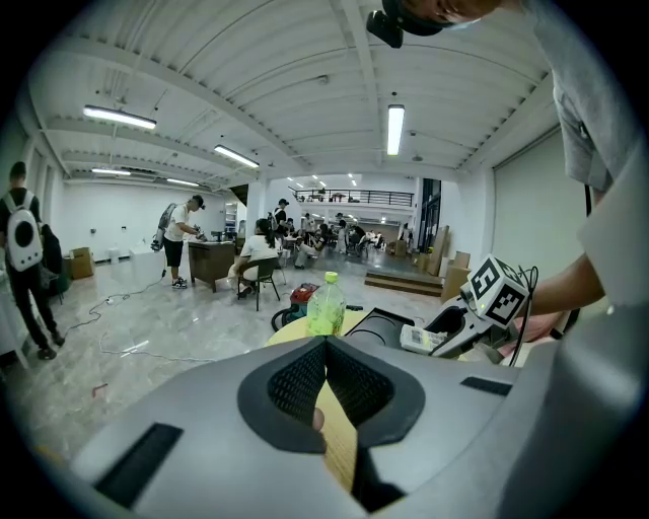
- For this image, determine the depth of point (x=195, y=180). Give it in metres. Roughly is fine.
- About 3.9 meters
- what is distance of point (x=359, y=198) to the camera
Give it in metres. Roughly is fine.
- About 5.0 meters
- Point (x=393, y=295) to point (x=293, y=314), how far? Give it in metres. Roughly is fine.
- About 2.1 meters
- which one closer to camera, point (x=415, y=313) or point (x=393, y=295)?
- Point (x=415, y=313)
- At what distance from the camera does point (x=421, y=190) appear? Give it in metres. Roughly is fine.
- About 4.3 meters
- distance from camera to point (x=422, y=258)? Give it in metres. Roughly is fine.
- About 4.2 meters
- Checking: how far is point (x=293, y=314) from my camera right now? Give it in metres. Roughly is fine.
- About 1.6 meters
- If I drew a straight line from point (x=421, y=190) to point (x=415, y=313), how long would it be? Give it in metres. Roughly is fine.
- About 4.3 meters
